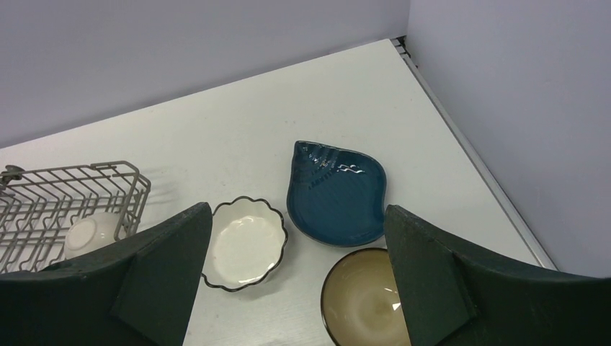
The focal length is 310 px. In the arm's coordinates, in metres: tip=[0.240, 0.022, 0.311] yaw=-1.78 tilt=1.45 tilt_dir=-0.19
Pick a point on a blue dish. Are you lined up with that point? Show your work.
Blue dish: at (338, 176)
Spot straight below the gripper: (337, 309)
Error right in the picture: about 0.011 m
Error up in the picture: about 0.206 m
Picture right, in the arm's axes = (cos(yaw), sin(yaw)) = (cos(-1.78), sin(-1.78)) = (-0.208, -0.978)
Picture up, in the arm's axes = (-sin(yaw), cos(yaw)) = (0.978, -0.208)
Move = error right * picture right + error up * picture up = 0.011 * (-0.208, -0.978) + 0.206 * (0.978, -0.208) = (0.199, -0.054) m
Target = tip + move = (0.240, 0.022) + (0.199, -0.054) = (0.439, -0.032) m
Distance to move = sqrt(0.199^2 + (-0.054)^2) = 0.206 m
Lined up (within 0.02 m)? 0.206 >= 0.02, so no
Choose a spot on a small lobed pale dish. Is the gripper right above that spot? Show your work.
Small lobed pale dish: at (248, 237)
Spot straight below the gripper: (337, 309)
Error right in the picture: about -0.133 m
Error up in the picture: about 0.115 m
Picture right, in the arm's axes = (cos(yaw), sin(yaw)) = (cos(-1.78), sin(-1.78)) = (-0.208, -0.978)
Picture up, in the arm's axes = (-sin(yaw), cos(yaw)) = (0.978, -0.208)
Move = error right * picture right + error up * picture up = -0.133 * (-0.208, -0.978) + 0.115 * (0.978, -0.208) = (0.140, 0.106) m
Target = tip + move = (0.240, 0.022) + (0.140, 0.106) = (0.380, 0.128) m
Distance to move = sqrt(0.140^2 + 0.106^2) = 0.176 m
Lined up (within 0.02 m)? 0.176 >= 0.02, so no
